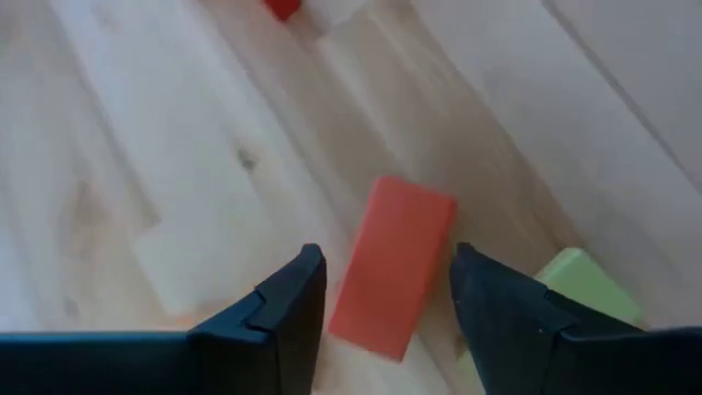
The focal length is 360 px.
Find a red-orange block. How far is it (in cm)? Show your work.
Position in the image: (392, 267)
Edge pixels: (368, 351), (420, 185)
Span in pixels = sqrt((420 - 368)^2 + (351 - 185)^2) = 174 px
True span ≈ 6.0 cm
Depth = focal length * true span / span in pixels = 360 * 6.0 / 174 = 12.4 cm
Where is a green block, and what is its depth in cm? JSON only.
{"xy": [580, 291], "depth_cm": 12.5}
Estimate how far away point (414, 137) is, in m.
0.15
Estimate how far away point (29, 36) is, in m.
0.20
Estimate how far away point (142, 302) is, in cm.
17.2
